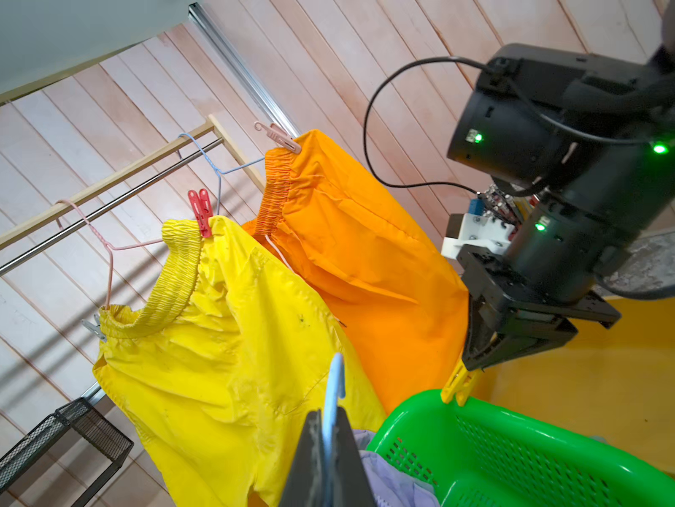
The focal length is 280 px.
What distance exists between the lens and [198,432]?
17.90 inches

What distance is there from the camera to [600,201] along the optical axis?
17.3 cm

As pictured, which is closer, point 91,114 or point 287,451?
point 287,451

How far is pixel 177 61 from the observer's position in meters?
0.743

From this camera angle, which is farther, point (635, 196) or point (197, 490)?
point (197, 490)

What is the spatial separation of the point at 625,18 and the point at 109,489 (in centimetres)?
105.3

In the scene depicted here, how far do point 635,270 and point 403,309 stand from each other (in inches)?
12.03

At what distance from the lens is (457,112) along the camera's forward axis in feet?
1.806

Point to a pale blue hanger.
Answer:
(333, 377)

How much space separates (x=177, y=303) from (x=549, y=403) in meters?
0.481

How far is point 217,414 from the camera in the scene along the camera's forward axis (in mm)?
444

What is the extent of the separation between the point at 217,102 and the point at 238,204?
27.5 centimetres

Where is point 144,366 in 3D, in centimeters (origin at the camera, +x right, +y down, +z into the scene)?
(-33.7, 18.5, 47.6)

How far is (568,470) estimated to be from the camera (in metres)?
0.212

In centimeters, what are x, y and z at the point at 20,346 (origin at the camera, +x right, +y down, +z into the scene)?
(-59.6, 16.3, 50.2)

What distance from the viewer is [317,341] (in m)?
0.360

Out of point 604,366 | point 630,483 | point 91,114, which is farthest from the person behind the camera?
point 91,114

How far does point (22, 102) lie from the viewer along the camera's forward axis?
0.583 meters
